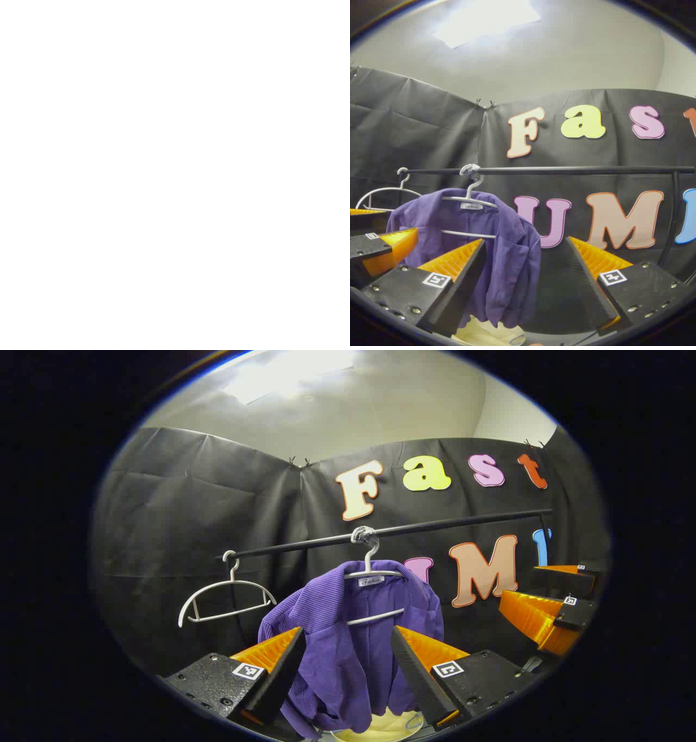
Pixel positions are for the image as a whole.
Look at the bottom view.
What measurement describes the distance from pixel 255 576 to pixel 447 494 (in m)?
0.881

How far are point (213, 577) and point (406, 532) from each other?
57.8 centimetres

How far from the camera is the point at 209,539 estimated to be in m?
0.447

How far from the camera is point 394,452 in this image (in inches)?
29.79

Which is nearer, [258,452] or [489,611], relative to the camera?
[489,611]

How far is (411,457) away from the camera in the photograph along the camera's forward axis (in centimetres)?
71.8

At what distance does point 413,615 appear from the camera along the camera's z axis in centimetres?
27.4

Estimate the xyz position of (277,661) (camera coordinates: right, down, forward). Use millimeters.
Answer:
(-43, 78, 80)

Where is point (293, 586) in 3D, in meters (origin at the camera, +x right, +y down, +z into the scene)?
(-0.256, 0.200, 0.766)

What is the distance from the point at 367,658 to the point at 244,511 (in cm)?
69.8

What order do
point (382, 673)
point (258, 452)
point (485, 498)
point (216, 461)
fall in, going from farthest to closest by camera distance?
point (258, 452), point (485, 498), point (216, 461), point (382, 673)

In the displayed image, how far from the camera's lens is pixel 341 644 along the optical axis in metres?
0.209

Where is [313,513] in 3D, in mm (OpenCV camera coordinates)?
(-182, -213, 897)

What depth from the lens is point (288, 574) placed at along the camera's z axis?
0.749 meters

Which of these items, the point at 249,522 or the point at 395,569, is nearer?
the point at 395,569

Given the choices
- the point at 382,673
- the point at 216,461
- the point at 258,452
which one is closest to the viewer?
the point at 382,673

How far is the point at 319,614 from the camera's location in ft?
0.717

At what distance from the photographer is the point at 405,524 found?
704 mm

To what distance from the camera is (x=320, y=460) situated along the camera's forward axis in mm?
944

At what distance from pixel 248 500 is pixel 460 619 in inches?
41.52

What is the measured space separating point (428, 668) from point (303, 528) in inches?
34.74

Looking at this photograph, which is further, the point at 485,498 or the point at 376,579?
the point at 485,498

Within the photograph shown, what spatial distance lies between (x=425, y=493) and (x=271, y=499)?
70.7cm
